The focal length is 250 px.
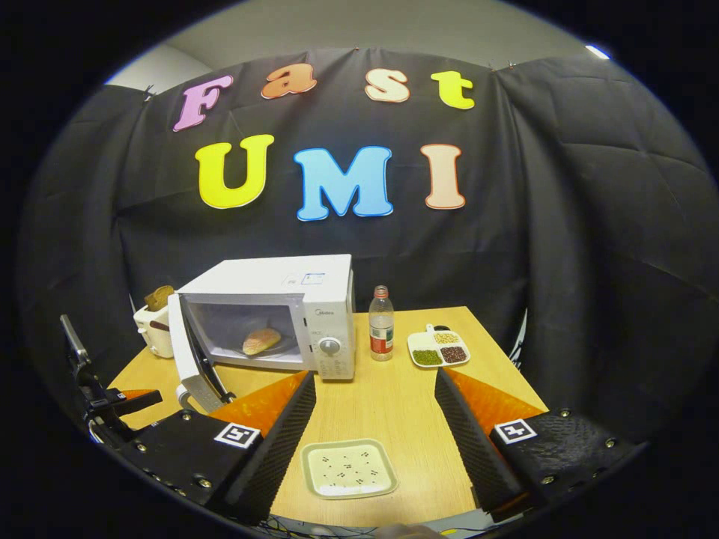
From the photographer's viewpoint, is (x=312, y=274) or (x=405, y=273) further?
(x=405, y=273)

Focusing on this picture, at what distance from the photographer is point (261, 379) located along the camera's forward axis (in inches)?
18.94

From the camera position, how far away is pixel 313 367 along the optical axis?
50.3 centimetres

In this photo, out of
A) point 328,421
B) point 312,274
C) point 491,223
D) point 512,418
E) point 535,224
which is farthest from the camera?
point 491,223

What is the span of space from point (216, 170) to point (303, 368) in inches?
32.71

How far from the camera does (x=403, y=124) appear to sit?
73.8cm

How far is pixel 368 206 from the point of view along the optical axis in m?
0.812

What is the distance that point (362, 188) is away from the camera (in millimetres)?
794

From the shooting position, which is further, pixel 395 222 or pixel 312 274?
pixel 395 222

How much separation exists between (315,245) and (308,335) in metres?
0.468

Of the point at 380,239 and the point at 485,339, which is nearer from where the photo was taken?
the point at 485,339

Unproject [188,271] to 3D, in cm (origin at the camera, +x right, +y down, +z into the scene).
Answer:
(-70.1, 0.4, 79.8)

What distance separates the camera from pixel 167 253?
0.744 m

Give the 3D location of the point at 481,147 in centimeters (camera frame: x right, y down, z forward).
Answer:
(48.3, -56.2, 75.6)

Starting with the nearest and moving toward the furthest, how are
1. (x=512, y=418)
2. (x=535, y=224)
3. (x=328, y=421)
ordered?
(x=512, y=418) → (x=328, y=421) → (x=535, y=224)

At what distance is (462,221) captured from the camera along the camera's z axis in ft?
2.729

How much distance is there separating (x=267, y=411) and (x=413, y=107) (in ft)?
3.444

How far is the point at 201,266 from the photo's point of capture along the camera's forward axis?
0.808 m

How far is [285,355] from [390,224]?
1.937 feet

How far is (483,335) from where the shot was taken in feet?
2.051

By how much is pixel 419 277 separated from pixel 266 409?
83.0 cm

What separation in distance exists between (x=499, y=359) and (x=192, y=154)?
132.7 centimetres

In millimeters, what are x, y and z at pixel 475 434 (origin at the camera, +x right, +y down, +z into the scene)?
(45, 75, 65)
